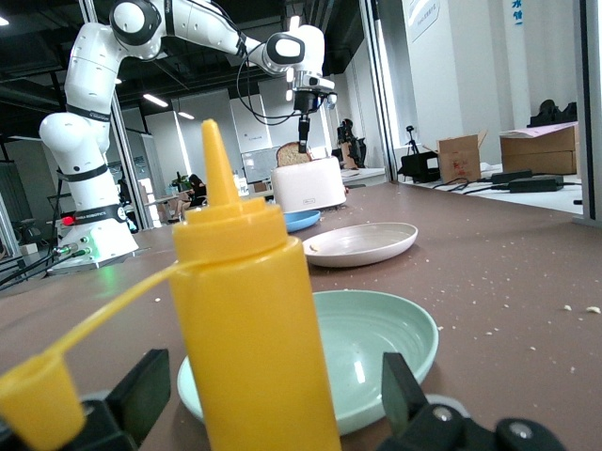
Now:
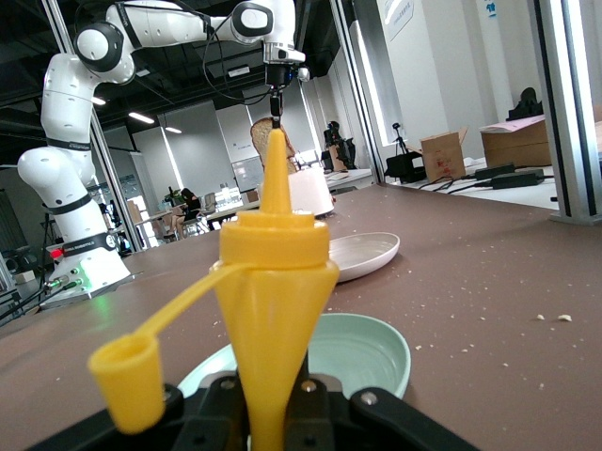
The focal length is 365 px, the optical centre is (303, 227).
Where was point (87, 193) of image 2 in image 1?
[103, 163]
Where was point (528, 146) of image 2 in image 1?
[547, 153]
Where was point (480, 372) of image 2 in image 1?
[506, 353]
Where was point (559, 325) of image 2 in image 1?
[587, 316]
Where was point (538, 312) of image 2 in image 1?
[565, 303]
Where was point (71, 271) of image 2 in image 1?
[80, 239]
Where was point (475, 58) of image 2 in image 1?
[496, 66]
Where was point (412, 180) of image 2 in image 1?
[425, 181]
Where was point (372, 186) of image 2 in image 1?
[384, 183]
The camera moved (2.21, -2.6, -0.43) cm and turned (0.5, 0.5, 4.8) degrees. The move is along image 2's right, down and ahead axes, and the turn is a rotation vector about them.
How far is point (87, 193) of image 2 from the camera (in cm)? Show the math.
Same point in image 1: (103, 163)
Lens distortion: small
With the camera's turn undone = (103, 163) rotated by (-0.5, -0.5, -4.8) degrees = (95, 183)
Shift in y = 183 − 193 = -10 px
Pixels from centre = 183 − 227 = -44 px
Depth = (focal length × move down − pixels from centre × move ahead) ÷ shift = (365 × (-2.6) − (-44) × (-0.43)) ÷ (-10) = (-949 − 18.92) ÷ (-10) = -967.92 ÷ (-10) = 96.8 cm
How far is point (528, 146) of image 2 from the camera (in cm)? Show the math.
Same point in image 1: (547, 153)
Lens distortion: small
With the camera's turn undone = (547, 153) rotated by (-0.5, -0.5, -4.8) degrees = (535, 137)
Shift in y = 137 − 146 = -9 px, too small to triangulate
Estimated depth ≈ 108.5 cm
